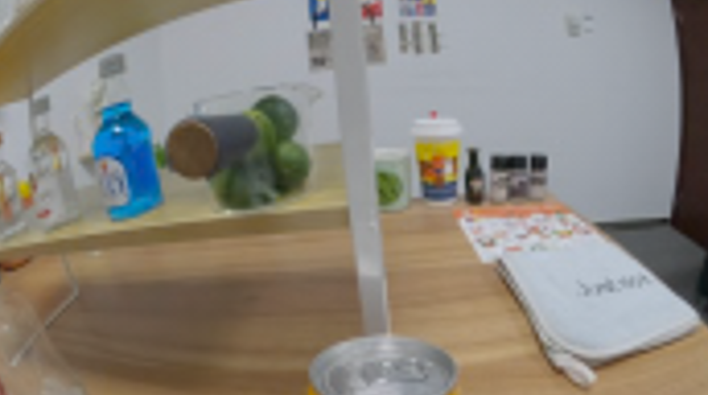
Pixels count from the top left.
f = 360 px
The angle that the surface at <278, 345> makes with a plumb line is 90°.
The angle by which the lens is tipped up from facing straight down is 73°.
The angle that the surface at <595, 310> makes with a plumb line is 87°.
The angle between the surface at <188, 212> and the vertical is 89°.
